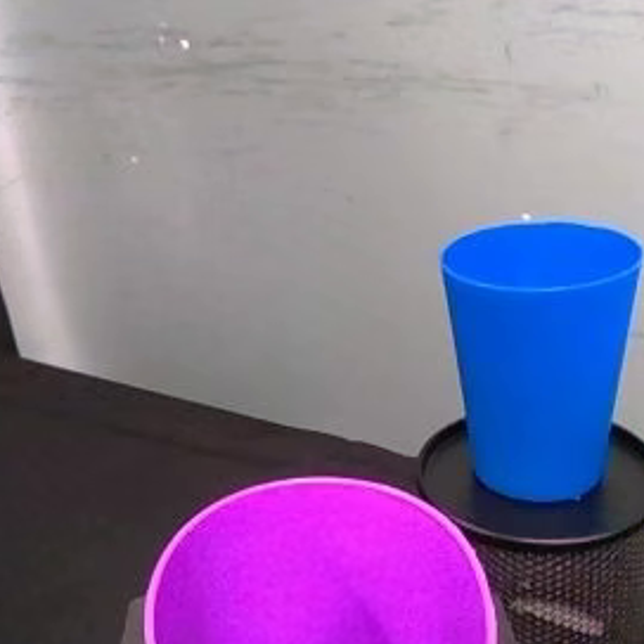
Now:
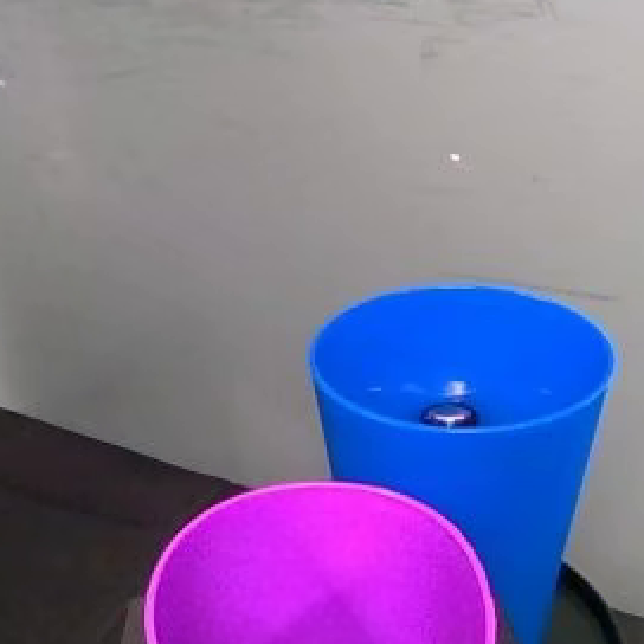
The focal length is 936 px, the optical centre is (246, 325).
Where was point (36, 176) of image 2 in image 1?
[157, 240]
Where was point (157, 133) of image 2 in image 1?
[268, 201]
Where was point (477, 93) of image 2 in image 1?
[545, 162]
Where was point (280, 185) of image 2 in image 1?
[373, 244]
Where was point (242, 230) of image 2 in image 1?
[338, 285]
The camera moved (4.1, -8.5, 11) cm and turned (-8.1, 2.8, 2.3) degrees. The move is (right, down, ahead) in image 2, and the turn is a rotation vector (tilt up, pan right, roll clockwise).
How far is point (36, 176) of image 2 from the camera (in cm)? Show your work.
In image 1: (157, 240)
Lens distortion: small
Without the rotation = (157, 240) rotated by (8.1, -2.8, -2.3) degrees = (102, 108)
Shift in y = 108 - 176 = -68 px
Pixels from centre = 108 - 325 = -217 px
Depth = (focal length * move down - pixels from centre * move ahead) / shift = (936 * (-8.5) - (-217) * 11) / (-68) = (-7956 - (-2387)) / (-68) = -5569 / (-68) = 81.9 cm
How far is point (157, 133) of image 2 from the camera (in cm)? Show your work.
In image 1: (268, 201)
Lens distortion: small
Without the rotation = (268, 201) rotated by (8.1, -2.8, -2.3) degrees = (214, 63)
Shift in y = 63 - 133 = -70 px
Pixels from centre = 63 - 325 = -262 px
Depth = (focal length * move down - pixels from centre * move ahead) / shift = (936 * (-8.5) - (-262) * 11) / (-70) = (-7956 - (-2882)) / (-70) = -5074 / (-70) = 72.5 cm
